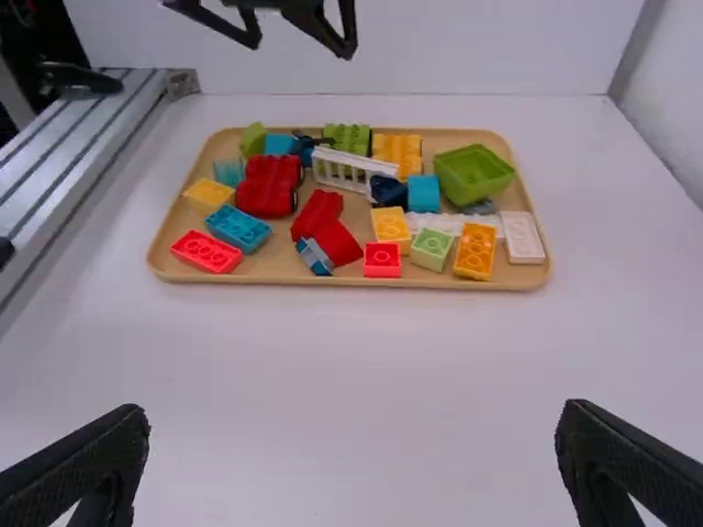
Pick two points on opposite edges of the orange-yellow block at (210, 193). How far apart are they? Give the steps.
Actual size ~ 4.4 cm
Edge pixels: (189, 204), (227, 186)
Size in pixels = sqrt((227 - 189)**2 + (204 - 186)**2) = 42 px
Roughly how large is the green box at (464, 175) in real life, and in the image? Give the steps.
Actual size ~ 7.3 cm
Edge pixels: (441, 184), (504, 160)
Size in pixels = sqrt((504 - 441)**2 + (184 - 160)**2) = 67 px
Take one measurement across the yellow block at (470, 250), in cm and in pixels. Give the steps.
Actual size ~ 3.2 cm
Edge pixels: (457, 248), (493, 254)
Size in pixels = sqrt((493 - 457)**2 + (254 - 248)**2) = 36 px
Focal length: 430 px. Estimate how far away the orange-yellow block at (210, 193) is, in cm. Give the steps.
Depth = focal length * actual size / size in pixels = 430 * 4.4 / 42 = 45.0 cm
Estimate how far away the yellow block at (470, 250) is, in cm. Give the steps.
Depth = focal length * actual size / size in pixels = 430 * 3.2 / 36 = 38.2 cm
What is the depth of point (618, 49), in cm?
60.9
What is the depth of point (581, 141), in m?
0.566
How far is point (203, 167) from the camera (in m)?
0.524
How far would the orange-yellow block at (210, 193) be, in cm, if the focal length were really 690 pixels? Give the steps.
Depth = focal length * actual size / size in pixels = 690 * 4.4 / 42 = 72.3 cm
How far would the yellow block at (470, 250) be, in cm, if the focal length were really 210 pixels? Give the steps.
Depth = focal length * actual size / size in pixels = 210 * 3.2 / 36 = 18.7 cm
